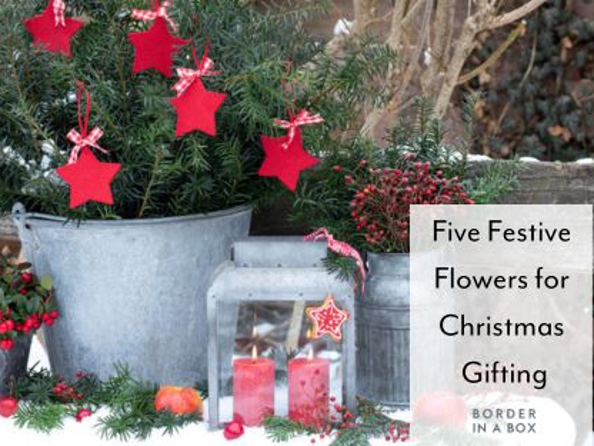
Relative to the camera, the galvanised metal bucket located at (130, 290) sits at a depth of 2.27 m.
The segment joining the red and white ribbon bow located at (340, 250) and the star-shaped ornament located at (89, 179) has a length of 0.36 m.
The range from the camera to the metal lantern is 2.25 m.
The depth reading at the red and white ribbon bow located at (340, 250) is 2.20 m.
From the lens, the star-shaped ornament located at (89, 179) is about 2.14 m away.
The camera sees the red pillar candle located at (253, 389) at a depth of 2.20 m.
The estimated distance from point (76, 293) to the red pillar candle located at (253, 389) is 0.30 m.
